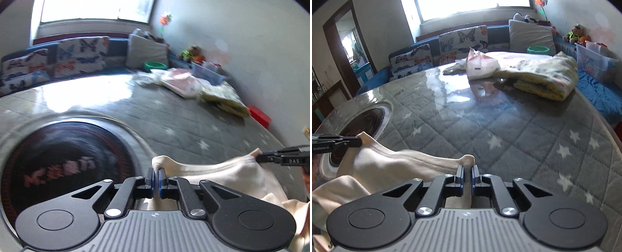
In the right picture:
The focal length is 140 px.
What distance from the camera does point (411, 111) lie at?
0.319 m

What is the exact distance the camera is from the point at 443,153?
0.210 meters

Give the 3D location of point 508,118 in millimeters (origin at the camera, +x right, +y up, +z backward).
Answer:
(70, 26, -235)

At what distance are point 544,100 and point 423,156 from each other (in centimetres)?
24.1

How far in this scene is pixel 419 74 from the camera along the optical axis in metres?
0.530

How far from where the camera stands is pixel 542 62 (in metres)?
0.307

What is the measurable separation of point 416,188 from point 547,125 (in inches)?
8.21

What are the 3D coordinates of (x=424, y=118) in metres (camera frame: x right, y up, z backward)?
(-0.086, 0.031, -0.285)

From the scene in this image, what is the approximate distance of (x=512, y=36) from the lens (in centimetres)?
139.3

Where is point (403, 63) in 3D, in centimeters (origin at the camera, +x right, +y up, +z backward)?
(-82.5, 91.5, -159.4)

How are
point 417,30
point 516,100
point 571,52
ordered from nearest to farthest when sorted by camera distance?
point 516,100, point 571,52, point 417,30

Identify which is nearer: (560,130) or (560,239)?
(560,239)

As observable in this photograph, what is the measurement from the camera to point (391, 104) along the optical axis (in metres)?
0.382

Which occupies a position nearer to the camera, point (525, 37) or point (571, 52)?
point (571, 52)

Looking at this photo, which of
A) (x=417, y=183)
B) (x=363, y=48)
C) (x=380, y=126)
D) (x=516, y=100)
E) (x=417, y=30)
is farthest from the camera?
(x=363, y=48)

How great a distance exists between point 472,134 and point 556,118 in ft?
0.483

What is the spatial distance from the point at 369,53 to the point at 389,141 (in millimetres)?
2355

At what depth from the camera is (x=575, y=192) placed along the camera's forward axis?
12.4 centimetres

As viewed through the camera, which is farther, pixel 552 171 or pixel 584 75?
pixel 584 75

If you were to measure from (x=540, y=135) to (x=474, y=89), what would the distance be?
0.641 ft

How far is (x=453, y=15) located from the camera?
1.802 m

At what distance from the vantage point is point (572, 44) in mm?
1042

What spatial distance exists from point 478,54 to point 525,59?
169mm
